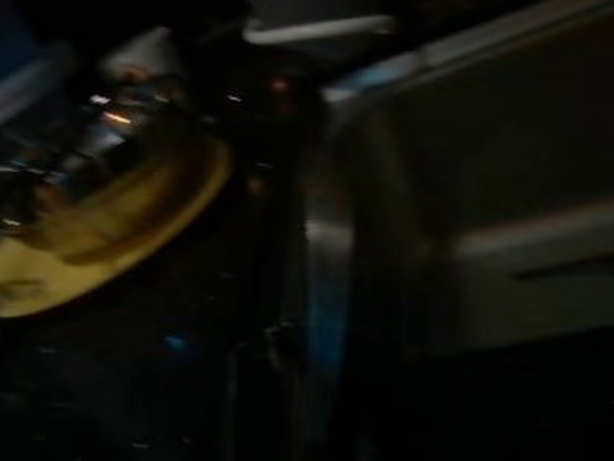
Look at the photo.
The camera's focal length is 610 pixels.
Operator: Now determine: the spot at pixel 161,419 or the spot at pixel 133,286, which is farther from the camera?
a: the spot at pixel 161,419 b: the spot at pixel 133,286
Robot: b
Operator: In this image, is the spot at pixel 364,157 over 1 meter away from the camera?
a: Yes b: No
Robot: b
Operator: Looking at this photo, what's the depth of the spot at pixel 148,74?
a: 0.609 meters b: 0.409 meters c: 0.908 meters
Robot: a
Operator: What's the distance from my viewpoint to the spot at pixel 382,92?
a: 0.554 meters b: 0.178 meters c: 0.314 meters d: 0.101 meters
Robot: a
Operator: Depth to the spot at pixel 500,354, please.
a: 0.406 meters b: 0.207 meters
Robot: b
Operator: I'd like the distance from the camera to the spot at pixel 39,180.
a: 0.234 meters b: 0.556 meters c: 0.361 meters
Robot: c
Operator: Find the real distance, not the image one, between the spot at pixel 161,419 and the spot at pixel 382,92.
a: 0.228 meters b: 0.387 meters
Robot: b
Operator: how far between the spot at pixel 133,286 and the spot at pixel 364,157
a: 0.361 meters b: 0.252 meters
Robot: b
